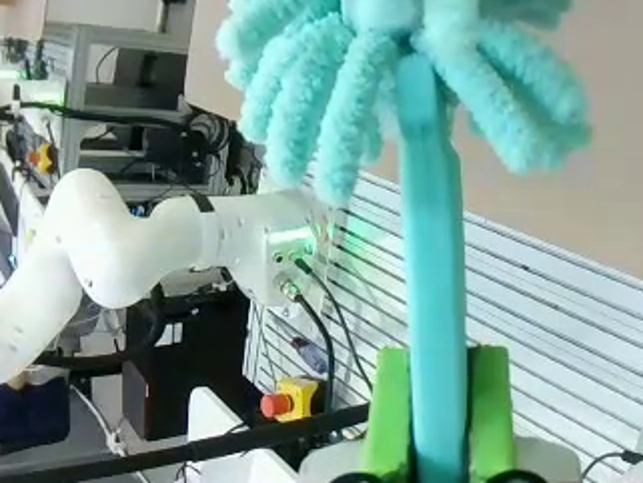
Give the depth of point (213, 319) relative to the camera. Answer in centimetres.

~254.3 centimetres

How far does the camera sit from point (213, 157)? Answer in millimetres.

~2651 millimetres

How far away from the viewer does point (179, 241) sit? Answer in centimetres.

~104.7 centimetres

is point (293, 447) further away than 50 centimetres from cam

Yep

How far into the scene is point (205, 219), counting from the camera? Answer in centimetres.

~108.5 centimetres

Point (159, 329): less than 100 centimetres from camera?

Nope

